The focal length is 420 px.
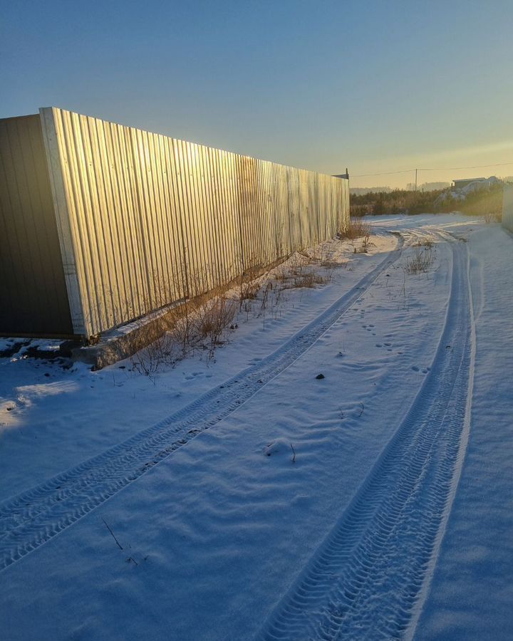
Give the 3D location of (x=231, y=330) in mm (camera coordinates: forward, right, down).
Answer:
(6590, -389, 164)

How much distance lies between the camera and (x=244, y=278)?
31.7ft

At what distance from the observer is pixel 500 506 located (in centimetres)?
256

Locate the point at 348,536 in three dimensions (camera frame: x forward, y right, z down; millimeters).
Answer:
(2432, 535, 1264)

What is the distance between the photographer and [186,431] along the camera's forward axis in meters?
3.65

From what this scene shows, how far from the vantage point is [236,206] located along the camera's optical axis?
31.5ft

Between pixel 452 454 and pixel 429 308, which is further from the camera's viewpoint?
pixel 429 308

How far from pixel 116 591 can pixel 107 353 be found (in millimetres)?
3436

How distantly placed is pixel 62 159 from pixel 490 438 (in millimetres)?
5048

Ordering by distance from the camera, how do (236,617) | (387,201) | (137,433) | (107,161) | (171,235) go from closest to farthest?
(236,617) → (137,433) → (107,161) → (171,235) → (387,201)

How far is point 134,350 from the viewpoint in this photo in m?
5.64

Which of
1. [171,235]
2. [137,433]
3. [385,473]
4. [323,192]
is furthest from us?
[323,192]

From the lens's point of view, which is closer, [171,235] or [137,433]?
[137,433]

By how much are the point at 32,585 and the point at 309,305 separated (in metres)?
6.52

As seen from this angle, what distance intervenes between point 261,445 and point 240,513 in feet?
2.66

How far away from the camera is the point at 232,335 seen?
6383 mm

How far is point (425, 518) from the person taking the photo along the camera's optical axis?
2.54m

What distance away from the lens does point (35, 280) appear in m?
5.51

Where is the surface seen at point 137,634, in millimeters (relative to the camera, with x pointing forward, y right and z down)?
(1875, -538, 1418)

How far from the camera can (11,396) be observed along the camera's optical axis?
431cm

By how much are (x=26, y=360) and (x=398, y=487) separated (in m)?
4.69

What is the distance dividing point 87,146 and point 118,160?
23.1 inches

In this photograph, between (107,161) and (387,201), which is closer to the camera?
(107,161)
